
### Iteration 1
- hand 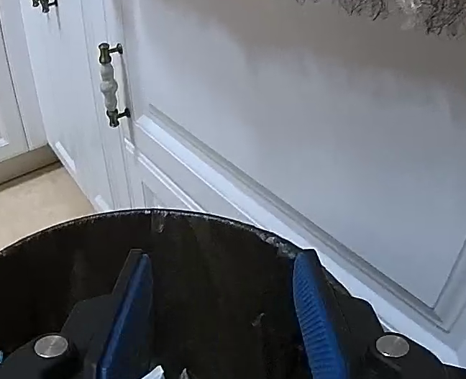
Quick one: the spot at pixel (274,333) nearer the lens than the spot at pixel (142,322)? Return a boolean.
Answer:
False
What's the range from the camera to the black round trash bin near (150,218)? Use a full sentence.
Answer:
The distance from the camera to the black round trash bin near (150,218) is 0.308 meters.
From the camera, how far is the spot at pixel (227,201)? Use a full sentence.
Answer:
From the viewpoint of this photo, the spot at pixel (227,201) is 0.457 meters away.
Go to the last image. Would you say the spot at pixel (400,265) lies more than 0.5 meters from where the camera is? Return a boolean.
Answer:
False
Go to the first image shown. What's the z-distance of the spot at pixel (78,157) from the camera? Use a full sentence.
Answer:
The scene depth at the spot at pixel (78,157) is 0.936 meters.

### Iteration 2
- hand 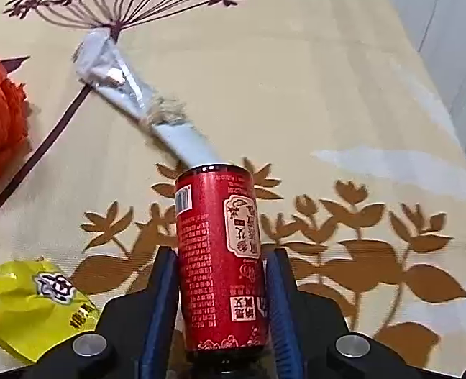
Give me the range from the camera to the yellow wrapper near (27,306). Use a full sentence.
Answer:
The z-distance from the camera to the yellow wrapper near (27,306) is 0.106 meters.
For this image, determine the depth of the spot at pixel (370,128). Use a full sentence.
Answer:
As far as I can tell, the spot at pixel (370,128) is 0.193 meters from the camera.
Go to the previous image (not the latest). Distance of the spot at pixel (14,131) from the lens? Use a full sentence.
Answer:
The scene depth at the spot at pixel (14,131) is 1.121 meters.
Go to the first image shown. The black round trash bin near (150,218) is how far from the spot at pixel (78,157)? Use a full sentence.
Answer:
distance from the spot at pixel (78,157) to the black round trash bin near (150,218) is roughly 0.694 meters
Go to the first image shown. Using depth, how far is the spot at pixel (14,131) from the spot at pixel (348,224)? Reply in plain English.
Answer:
Straight-line distance, the spot at pixel (14,131) to the spot at pixel (348,224): 1.071 meters.
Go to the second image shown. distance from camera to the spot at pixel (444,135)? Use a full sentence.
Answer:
The distance between the lens and the spot at pixel (444,135) is 0.193 meters.
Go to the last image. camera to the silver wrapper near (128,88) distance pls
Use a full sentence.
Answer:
Seen from the camera, the silver wrapper near (128,88) lies at a depth of 0.187 meters.
